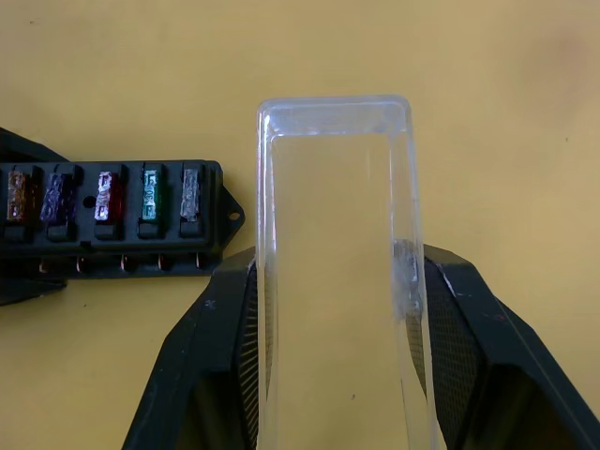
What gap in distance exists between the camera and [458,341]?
65mm

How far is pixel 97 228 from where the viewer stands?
0.14 metres

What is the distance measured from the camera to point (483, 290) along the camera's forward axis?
0.07 meters

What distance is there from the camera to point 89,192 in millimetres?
144

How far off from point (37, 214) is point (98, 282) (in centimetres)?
3.6

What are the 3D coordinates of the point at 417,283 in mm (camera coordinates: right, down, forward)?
(26, 13, 80)

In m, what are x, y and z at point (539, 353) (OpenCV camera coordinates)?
(0.039, 0.022, 0.060)

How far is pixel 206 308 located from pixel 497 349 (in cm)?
5.0

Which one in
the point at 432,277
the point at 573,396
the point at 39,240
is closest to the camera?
the point at 573,396

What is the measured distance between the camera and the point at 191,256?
5.97 inches

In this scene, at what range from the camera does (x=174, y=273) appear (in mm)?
151

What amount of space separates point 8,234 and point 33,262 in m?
0.02

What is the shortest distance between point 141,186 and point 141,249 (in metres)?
0.03

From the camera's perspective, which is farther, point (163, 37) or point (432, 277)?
point (163, 37)

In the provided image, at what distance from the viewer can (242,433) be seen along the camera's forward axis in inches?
2.59

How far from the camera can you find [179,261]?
0.497 feet

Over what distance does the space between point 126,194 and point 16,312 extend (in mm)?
68

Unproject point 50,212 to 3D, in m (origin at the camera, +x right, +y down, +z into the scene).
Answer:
(-0.094, -0.004, 0.136)

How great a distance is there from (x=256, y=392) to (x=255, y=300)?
0.02m

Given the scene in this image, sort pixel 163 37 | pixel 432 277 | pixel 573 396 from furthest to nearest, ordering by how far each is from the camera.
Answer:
1. pixel 163 37
2. pixel 432 277
3. pixel 573 396

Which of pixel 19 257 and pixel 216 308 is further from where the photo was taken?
pixel 19 257

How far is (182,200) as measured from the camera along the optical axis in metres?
0.14
